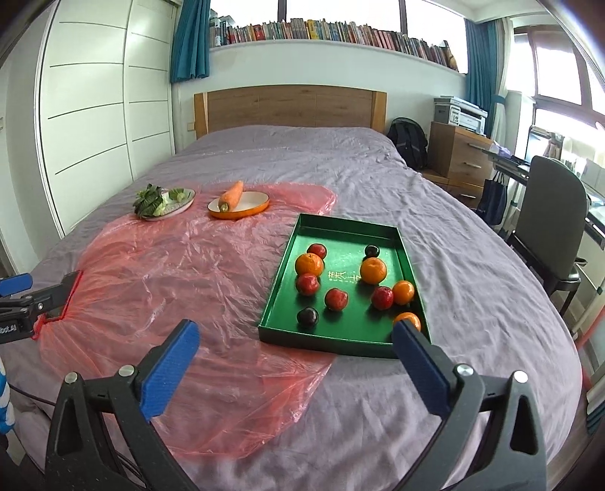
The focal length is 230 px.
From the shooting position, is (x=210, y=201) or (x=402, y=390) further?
(x=210, y=201)

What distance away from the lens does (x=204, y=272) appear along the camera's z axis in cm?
38.1

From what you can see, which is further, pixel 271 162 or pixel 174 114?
pixel 174 114

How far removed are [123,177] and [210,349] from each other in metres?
1.50

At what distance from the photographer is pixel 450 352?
240 millimetres

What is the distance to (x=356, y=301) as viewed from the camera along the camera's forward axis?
1.102 ft

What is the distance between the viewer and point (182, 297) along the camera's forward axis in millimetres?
335

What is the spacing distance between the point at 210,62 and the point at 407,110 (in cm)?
169.7

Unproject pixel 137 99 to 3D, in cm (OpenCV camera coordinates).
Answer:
(-111.9, -109.0, 108.8)

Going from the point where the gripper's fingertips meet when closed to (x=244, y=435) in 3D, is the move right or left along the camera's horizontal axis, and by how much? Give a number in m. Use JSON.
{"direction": "left", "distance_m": 0.052}

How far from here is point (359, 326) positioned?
298 mm

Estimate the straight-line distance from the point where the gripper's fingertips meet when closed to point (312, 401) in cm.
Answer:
14.2

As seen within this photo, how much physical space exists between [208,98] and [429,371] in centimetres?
210.6

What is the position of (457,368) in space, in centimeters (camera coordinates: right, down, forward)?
(5.9, 4.2, 6.2)

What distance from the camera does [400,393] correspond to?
0.675 ft

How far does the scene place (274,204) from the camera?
0.63 m

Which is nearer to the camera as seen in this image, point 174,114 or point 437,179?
point 437,179

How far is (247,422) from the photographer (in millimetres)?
185

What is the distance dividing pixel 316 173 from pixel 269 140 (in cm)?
64.9

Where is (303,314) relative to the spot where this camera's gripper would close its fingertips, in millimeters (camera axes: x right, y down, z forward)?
(8, 43, 164)

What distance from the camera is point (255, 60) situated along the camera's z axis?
1.36m

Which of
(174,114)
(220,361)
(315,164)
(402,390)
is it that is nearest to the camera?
(402,390)

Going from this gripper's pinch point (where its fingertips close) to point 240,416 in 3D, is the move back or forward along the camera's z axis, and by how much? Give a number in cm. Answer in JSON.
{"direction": "forward", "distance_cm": 6.1}

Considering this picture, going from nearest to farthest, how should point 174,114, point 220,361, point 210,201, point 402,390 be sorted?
point 402,390, point 220,361, point 210,201, point 174,114

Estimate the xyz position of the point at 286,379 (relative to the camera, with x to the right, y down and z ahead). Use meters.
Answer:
(-0.009, 0.135, 0.222)

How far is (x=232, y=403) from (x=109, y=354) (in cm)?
19.8

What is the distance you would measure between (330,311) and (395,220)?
13.94 inches
